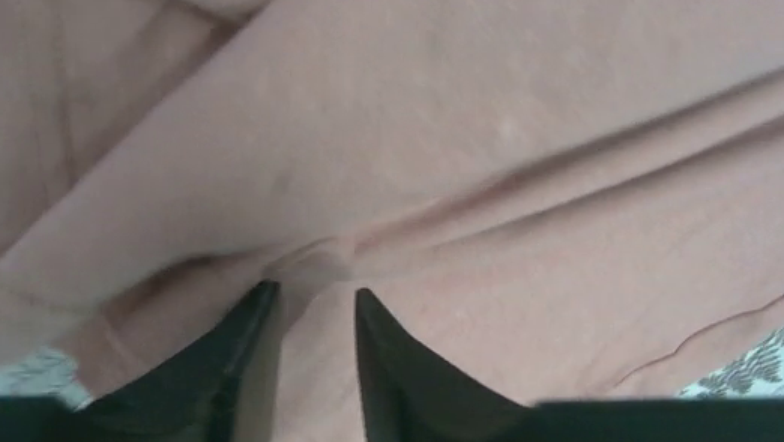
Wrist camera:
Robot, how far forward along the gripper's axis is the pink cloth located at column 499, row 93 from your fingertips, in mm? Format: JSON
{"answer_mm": 30}
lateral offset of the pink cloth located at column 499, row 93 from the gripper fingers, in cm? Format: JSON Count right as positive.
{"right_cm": 4.3}
